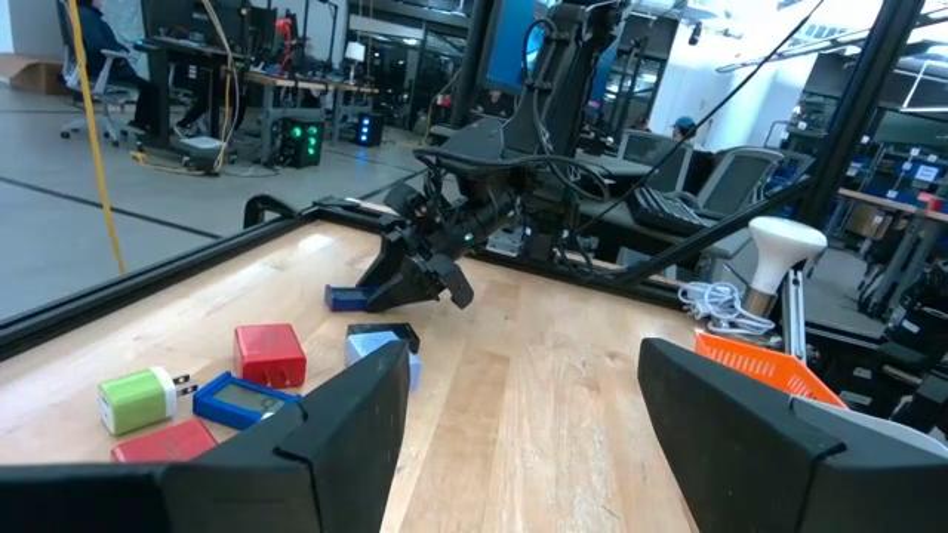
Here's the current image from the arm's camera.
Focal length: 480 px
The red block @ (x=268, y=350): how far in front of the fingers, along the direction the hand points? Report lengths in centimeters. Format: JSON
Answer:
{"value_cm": 23.0}
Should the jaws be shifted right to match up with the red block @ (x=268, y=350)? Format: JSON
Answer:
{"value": false}
